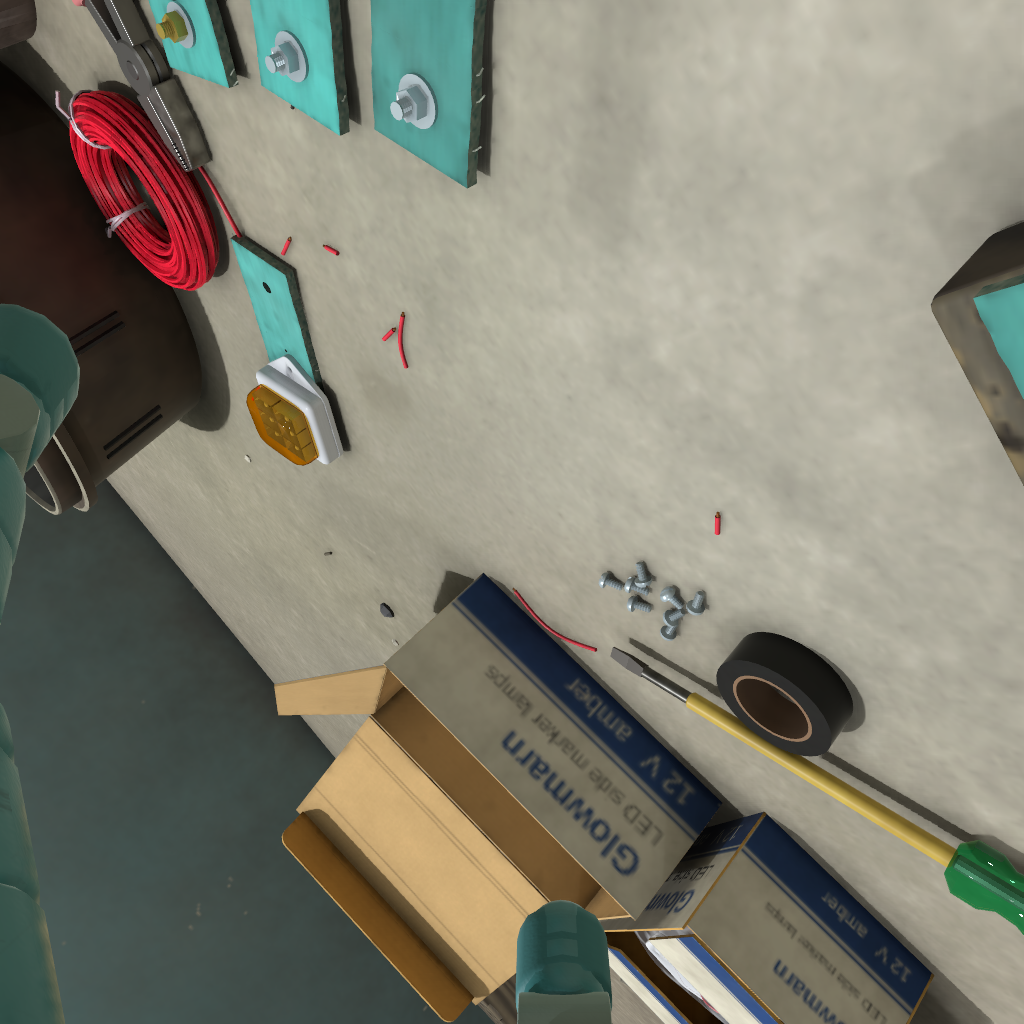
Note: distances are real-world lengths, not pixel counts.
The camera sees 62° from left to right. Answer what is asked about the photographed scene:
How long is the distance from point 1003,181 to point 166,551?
1.268m

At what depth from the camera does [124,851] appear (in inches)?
48.05

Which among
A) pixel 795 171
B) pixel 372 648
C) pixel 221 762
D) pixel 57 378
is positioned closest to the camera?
pixel 57 378

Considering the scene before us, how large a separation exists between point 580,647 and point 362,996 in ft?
3.749

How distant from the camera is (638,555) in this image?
15.59 inches

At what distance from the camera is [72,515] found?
123.3 cm

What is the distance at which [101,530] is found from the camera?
1.250 meters

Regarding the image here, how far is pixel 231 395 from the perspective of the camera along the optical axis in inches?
25.62

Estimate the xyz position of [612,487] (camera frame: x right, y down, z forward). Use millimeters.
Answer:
(44, -11, 377)

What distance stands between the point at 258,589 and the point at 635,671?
2.204 ft

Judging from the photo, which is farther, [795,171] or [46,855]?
[46,855]

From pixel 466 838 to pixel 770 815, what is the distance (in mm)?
218

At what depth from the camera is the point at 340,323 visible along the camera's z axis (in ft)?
1.504

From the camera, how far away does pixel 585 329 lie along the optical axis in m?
0.325

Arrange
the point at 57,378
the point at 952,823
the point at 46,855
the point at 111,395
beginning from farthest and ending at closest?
the point at 46,855 > the point at 111,395 > the point at 952,823 > the point at 57,378

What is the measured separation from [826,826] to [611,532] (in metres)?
0.187

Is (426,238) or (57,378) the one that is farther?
(426,238)

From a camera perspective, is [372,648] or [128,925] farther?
[128,925]

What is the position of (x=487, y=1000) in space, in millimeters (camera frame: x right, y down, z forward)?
(-36, 724, 1274)

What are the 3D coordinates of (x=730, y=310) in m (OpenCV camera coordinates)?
(0.069, -0.064, 0.272)

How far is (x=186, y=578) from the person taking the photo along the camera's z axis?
4.267 ft

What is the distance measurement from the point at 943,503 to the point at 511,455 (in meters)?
0.208

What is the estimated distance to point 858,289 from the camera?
0.237 metres
